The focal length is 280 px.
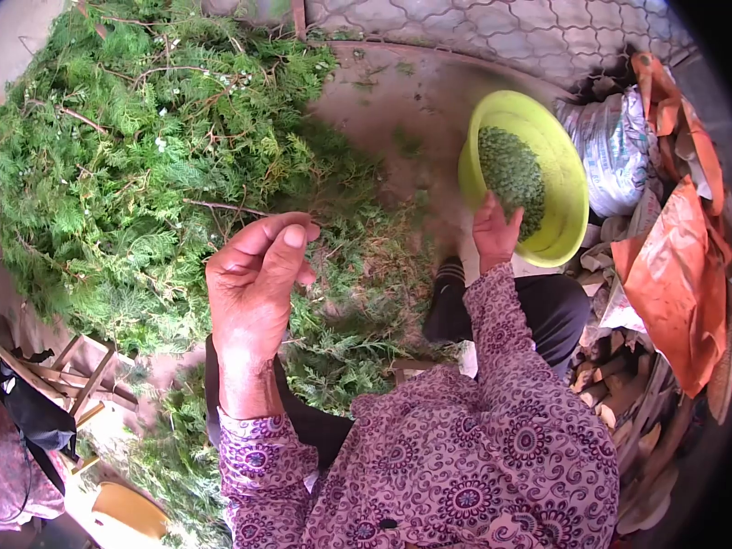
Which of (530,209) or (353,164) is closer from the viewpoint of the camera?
(353,164)

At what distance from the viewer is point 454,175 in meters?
0.726

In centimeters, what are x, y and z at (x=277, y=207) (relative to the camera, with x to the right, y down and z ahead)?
(-20.2, -15.6, 61.2)

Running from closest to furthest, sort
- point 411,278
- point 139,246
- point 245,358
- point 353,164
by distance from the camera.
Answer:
point 245,358, point 139,246, point 353,164, point 411,278

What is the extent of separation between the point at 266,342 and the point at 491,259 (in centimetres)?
40.7

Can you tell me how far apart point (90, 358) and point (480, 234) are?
1.145m

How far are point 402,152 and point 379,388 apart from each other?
0.619m

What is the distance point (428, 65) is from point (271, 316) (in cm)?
89.4

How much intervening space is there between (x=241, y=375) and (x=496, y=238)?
1.469 feet

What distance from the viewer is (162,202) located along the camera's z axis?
0.456 m

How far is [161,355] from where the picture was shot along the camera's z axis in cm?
61.5

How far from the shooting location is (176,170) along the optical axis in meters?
0.454

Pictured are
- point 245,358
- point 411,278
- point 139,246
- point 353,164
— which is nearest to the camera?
point 245,358

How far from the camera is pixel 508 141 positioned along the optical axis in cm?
71.0

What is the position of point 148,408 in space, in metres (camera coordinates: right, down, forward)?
(-0.647, 0.419, 0.592)

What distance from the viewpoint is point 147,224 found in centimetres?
46.9

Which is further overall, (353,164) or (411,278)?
(411,278)

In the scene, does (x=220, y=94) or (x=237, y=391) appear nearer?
(x=237, y=391)

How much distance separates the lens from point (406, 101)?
2.254 ft

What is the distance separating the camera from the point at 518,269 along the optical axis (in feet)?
2.640

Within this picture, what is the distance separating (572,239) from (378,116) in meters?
0.650

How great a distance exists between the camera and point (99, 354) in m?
0.553

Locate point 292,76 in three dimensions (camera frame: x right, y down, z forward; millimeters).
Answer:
(-175, -516, 579)
